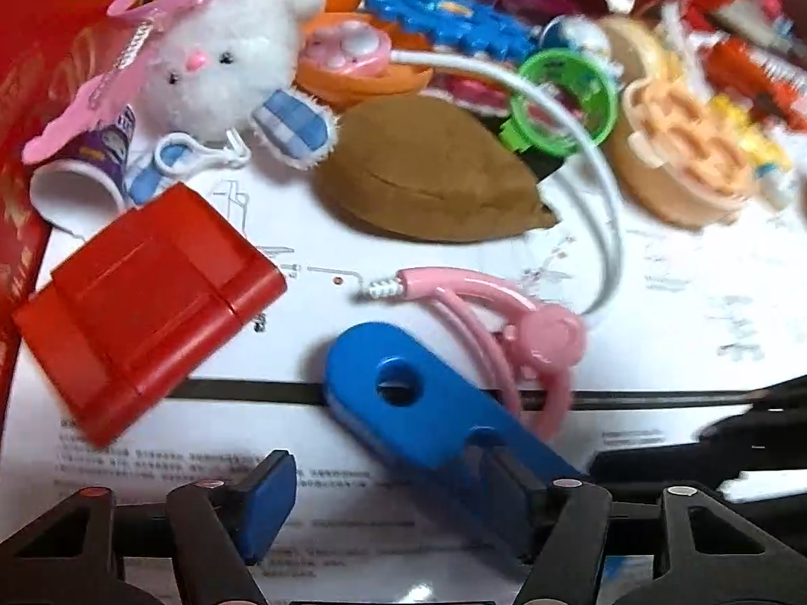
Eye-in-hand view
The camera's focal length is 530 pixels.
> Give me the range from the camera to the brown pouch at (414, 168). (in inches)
I'd estimate 9.0 inches.
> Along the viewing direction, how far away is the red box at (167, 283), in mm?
I'd say 197 millimetres.
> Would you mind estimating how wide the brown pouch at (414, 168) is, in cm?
I'd say 10.5 centimetres.
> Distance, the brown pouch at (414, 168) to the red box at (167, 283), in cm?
It comes to 11.8 centimetres.
